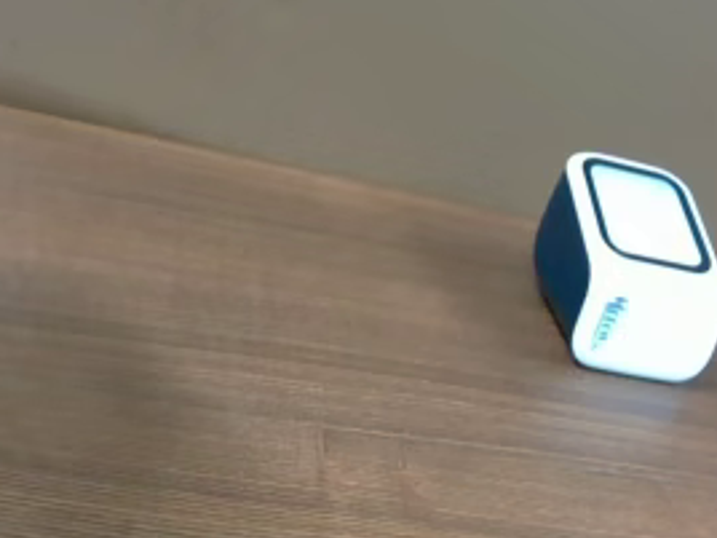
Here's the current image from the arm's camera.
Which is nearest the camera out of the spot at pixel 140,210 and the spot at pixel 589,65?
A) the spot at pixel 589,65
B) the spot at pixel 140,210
B)
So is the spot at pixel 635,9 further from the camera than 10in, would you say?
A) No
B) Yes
B)
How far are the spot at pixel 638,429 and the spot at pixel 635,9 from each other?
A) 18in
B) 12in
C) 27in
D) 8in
B)
